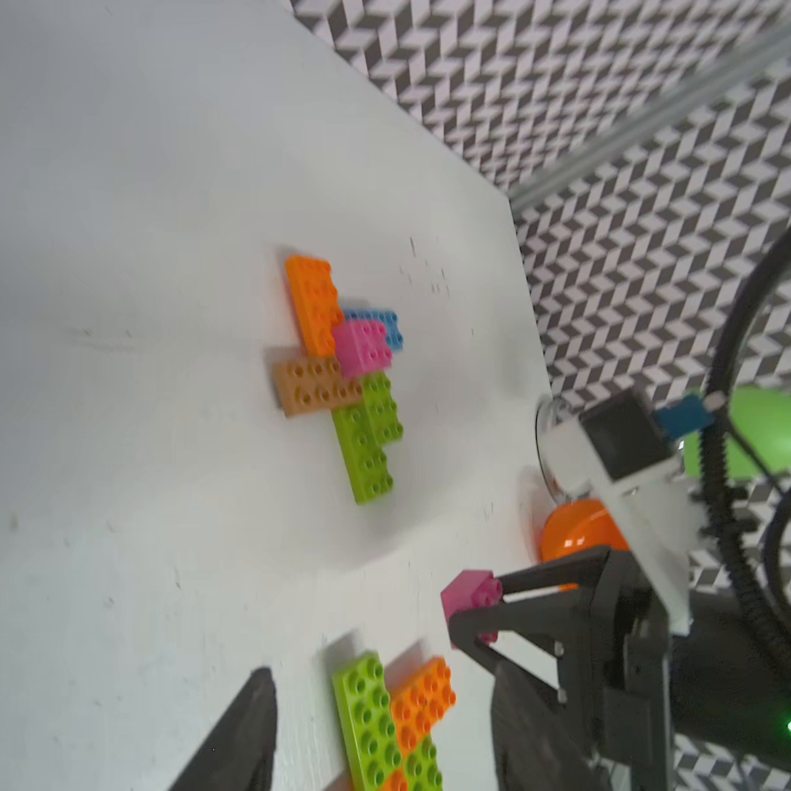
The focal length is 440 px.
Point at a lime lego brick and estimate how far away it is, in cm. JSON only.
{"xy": [380, 405], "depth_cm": 31.9}
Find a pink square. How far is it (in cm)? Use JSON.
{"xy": [362, 350], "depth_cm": 29.3}
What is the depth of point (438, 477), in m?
0.396
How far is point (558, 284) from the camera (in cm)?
72.7
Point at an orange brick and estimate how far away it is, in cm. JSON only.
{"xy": [314, 289], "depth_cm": 29.5}
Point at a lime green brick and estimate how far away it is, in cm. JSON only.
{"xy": [362, 696], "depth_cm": 25.8}
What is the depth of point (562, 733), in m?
0.071
